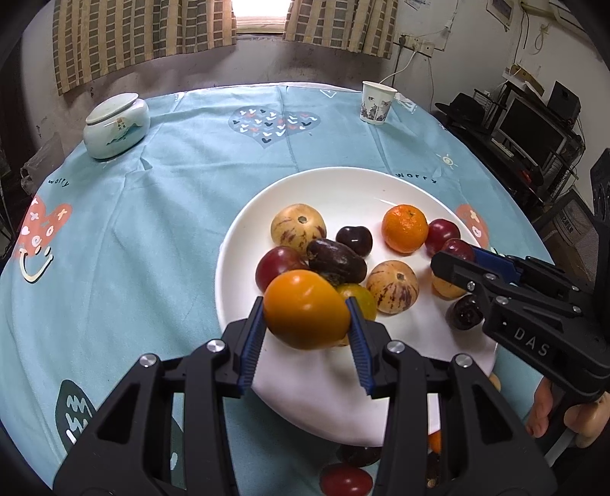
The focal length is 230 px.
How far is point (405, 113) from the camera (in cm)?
49.3
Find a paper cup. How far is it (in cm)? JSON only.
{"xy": [378, 97], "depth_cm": 37.6}
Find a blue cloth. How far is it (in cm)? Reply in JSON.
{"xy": [126, 286], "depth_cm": 16.4}
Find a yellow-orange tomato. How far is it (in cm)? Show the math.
Position in the image: (304, 310)
Edge pixels: (278, 338), (331, 286)
Apparent span = sqrt((331 - 278)^2 + (338 - 286)^2) = 74 px
Physical span ≈ 3.3 cm
Distance = focal length * physical span / apparent span = 230 * 3.3 / 74 = 10.3 cm
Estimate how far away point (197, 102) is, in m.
0.408
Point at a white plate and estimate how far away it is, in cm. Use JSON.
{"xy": [314, 390], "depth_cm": 13.5}
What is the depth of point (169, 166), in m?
0.269
